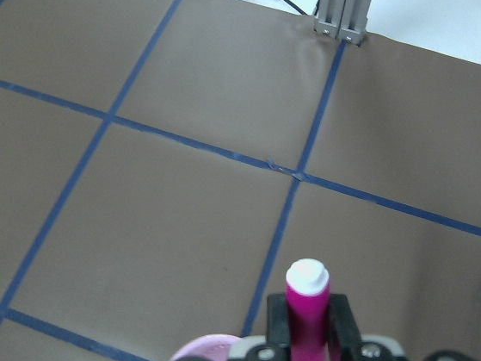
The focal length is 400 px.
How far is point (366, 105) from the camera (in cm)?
53.1
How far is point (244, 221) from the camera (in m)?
0.455
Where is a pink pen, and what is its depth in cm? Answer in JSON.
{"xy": [306, 274], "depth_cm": 13.8}
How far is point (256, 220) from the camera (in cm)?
45.6
